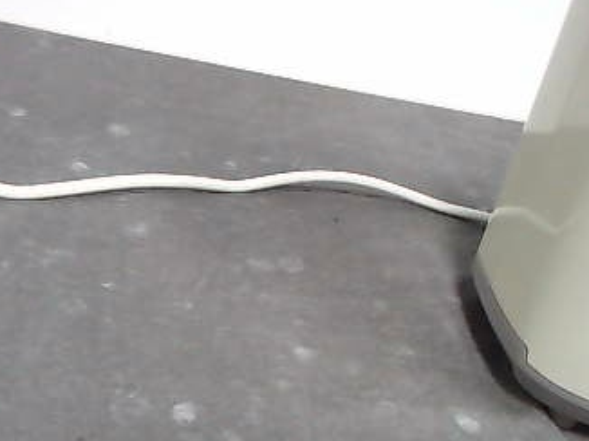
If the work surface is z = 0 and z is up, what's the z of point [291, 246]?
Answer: 0 millimeters
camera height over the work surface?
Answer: 211 millimeters
